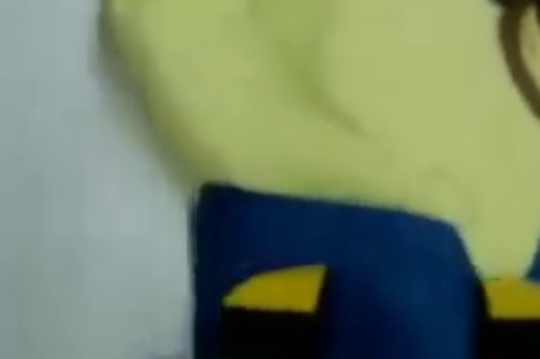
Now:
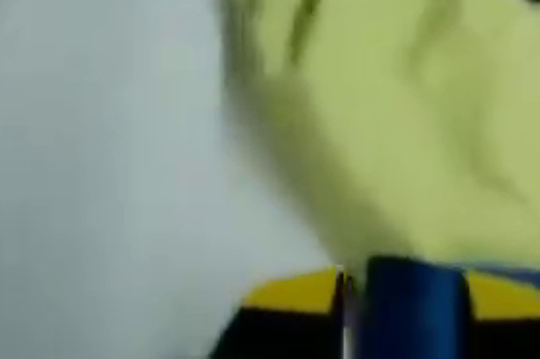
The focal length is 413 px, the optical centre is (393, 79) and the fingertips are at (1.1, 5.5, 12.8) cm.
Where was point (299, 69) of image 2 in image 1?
[140, 34]
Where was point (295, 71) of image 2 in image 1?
[138, 36]
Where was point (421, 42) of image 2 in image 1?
out of view
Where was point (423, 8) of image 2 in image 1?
out of view
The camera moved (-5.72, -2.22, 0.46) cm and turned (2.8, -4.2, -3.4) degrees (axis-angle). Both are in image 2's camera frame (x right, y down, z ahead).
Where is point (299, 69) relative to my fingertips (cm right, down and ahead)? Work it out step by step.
Match in image 1: (140, 34)
Lens distortion: too large to triangulate
Depth: about 14.9 cm
Right of the camera = (x - centre x) * depth / focal length = (299 - 393) * 14.9 / 413 = -3.4 cm
Down from the camera = (y - centre y) * depth / focal length = (69 - 79) * 14.9 / 413 = -0.4 cm
Offset = (right, down, depth) - fingertips = (-3.4, -0.4, 14.9) - (1.1, 5.5, 12.8) = (-4.5, -5.9, 2.1) cm
Between the fingers? no
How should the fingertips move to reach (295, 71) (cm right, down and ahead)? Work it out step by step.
Match in image 1: (138, 36)
Lens distortion: too large to triangulate
Depth: about 15.0 cm
Right of the camera = (x - centre x) * depth / focal length = (295 - 393) * 15.0 / 413 = -3.6 cm
Down from the camera = (y - centre y) * depth / focal length = (71 - 79) * 15.0 / 413 = -0.3 cm
Offset = (right, down, depth) - fingertips = (-3.6, -0.3, 15.0) - (1.1, 5.5, 12.8) = (-4.7, -5.8, 2.2) cm
Between the fingers? no
